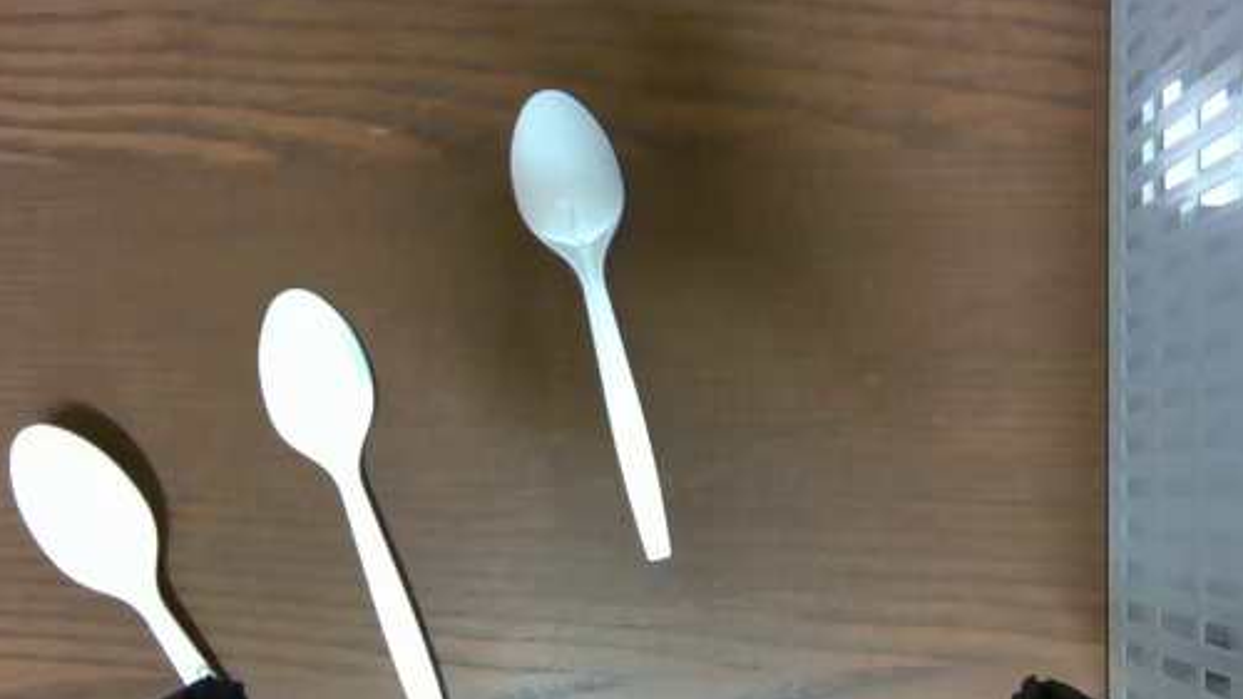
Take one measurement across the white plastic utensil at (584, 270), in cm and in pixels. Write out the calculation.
Real span ≈ 15.7 cm
Edges: (548, 89), (636, 528)
Span in the image = √((636 − 548)² + (528 − 89)²) = 448 px
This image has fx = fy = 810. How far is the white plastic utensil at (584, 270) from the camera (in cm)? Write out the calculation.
Distance = focal length × real span ÷ span in the image = 810 × 15.7 ÷ 448 = 28.4 cm
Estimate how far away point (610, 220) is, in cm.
28.0
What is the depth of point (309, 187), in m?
0.285
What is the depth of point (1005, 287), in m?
0.279
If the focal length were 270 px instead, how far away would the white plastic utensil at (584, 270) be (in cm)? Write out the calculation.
Distance = focal length × real span ÷ span in the image = 270 × 15.7 ÷ 448 = 9.5 cm
